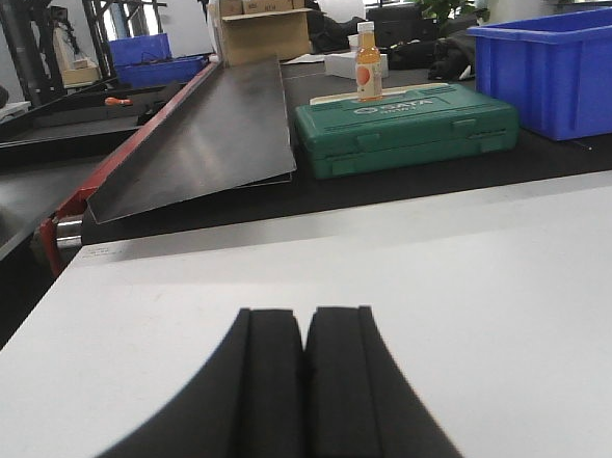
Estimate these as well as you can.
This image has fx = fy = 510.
**What depth does the camera see point (472,178) at? In cm, please. No need to be exact. Return JSON.**
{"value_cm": 82}

**Work out how far point (94,250) is from the camera's viewpoint. In cm, please. No need to be exact. Return JSON.**
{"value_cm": 77}

**What is the distance between the camera and point (528,333)? In cm, please. No need to be exact. Return JSON.**
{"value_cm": 47}

**Give me the direct distance from point (94,250) to point (233,387). In cm, please. No need to be exact. Return JSON.**
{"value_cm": 75}

**What's the range from the camera to point (245,275)? In cm, please. No need to be exact. Return JSON.**
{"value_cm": 64}

**Which object has the greater depth, point (233,387) or point (20,151)? Return JSON.**
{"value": "point (20,151)"}

**From the camera, how far is point (474,345)? In cm, please. No need to be exact. Return JSON.**
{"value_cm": 47}

